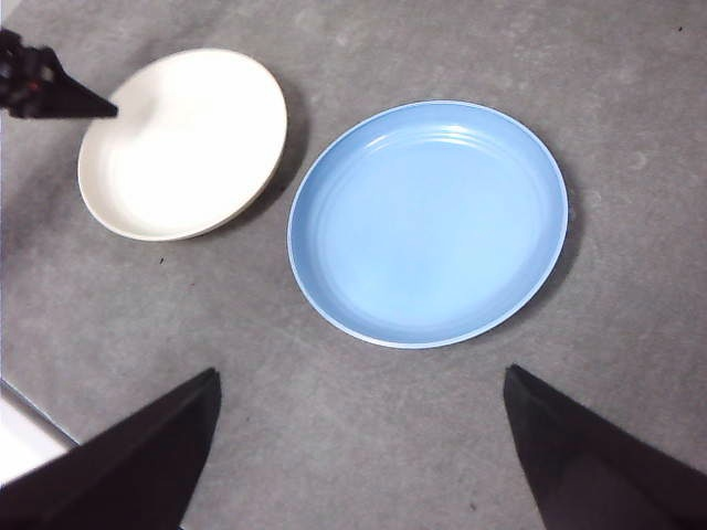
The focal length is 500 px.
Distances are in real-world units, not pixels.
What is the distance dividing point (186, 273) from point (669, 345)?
1.174 ft

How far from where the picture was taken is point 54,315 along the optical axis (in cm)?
44.2

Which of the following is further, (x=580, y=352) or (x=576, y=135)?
(x=576, y=135)

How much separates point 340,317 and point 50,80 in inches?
12.26

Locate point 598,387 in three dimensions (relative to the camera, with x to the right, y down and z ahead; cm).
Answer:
(14.2, 7.5, 30.2)

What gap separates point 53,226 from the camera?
49.1 cm

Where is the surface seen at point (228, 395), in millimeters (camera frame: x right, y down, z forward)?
(-98, 97, 365)

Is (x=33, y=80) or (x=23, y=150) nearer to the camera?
(x=33, y=80)

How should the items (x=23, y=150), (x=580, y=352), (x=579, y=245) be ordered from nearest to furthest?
(x=580, y=352) < (x=579, y=245) < (x=23, y=150)

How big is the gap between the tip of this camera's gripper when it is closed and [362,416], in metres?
0.22

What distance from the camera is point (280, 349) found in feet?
1.22

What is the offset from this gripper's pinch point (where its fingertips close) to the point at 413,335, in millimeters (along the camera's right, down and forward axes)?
(34, 19, 212)

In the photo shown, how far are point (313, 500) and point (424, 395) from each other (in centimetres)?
9.7

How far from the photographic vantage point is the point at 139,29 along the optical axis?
589 mm

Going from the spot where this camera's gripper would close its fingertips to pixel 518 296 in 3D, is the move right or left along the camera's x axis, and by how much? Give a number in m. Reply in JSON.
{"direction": "right", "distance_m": 0.099}

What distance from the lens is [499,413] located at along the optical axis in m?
0.31

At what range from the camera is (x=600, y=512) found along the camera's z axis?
0.270ft

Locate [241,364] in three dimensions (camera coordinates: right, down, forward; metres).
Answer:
(-0.091, 0.076, 0.373)

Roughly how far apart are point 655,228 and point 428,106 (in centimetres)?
18.6

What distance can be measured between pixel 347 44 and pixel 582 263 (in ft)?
1.00

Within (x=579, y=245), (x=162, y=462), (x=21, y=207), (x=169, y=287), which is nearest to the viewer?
(x=162, y=462)

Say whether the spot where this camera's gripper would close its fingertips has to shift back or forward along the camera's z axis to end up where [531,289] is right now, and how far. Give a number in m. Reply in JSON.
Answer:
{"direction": "forward", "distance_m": 0.191}

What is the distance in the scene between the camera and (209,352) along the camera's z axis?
384mm

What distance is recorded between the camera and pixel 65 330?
1.415 feet

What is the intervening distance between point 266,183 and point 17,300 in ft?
0.86

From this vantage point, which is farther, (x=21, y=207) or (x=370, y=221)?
(x=21, y=207)

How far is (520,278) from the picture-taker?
33.0cm
